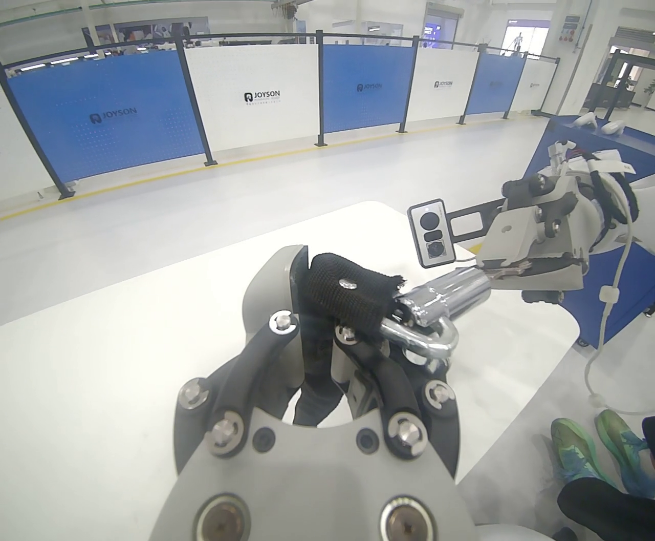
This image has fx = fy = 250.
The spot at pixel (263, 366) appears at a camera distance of 3.2 inches.
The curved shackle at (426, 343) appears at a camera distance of 3.4 inches.
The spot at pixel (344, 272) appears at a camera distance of 4.1 inches.
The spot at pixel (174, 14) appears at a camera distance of 106.7 inches.
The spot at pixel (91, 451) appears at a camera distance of 11.3 inches.
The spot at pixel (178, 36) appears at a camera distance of 84.0 inches.
